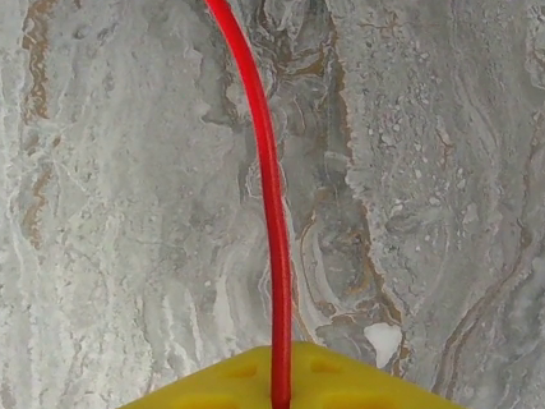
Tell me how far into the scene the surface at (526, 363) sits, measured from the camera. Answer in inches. Somewhere near 10.2 in.
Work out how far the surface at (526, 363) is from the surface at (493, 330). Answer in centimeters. Close to 2.7 cm.
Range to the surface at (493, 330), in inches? About 10.0 in.
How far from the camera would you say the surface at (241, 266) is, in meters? Maybe 0.228 m.
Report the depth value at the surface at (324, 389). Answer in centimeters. About 7.4 cm from the camera.
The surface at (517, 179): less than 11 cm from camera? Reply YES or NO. NO
